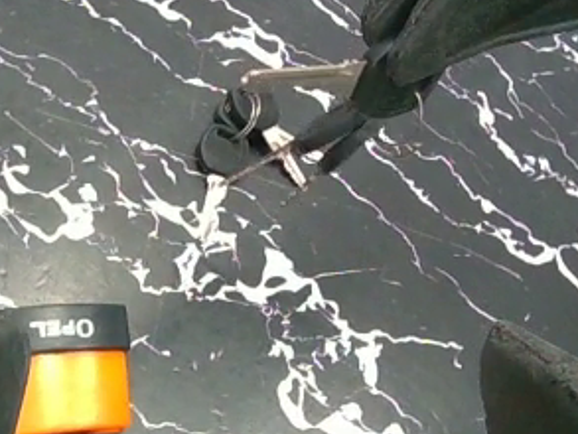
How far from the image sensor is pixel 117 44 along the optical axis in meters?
0.337

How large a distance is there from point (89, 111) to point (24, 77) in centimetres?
2.9

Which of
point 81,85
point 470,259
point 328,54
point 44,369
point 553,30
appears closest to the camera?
point 553,30

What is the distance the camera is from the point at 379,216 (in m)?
0.352

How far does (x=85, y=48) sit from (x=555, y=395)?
270 millimetres

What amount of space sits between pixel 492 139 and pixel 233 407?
0.678 feet

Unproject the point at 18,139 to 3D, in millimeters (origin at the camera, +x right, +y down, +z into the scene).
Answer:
(-105, -30, 298)

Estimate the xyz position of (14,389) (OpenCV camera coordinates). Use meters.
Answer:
(-0.051, 0.032, 0.141)

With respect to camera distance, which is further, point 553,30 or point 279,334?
point 279,334

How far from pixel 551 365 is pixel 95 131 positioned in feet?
0.775

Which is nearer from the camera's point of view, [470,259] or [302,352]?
[302,352]

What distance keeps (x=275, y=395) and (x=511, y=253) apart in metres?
0.147

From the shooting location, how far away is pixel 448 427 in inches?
12.44

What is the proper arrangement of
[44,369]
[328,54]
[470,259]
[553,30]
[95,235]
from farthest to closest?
[328,54]
[470,259]
[95,235]
[44,369]
[553,30]

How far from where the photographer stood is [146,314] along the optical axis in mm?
286

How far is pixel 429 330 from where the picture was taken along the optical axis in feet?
1.098

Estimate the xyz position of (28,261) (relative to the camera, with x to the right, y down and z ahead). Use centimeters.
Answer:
(-9.4, 1.6, 27.7)

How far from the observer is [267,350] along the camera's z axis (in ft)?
0.981

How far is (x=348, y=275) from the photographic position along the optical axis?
0.330 meters

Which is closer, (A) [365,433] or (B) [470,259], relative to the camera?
(A) [365,433]

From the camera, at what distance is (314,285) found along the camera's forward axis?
32.2cm

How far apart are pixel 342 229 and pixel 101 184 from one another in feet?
0.347

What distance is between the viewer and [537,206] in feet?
1.303
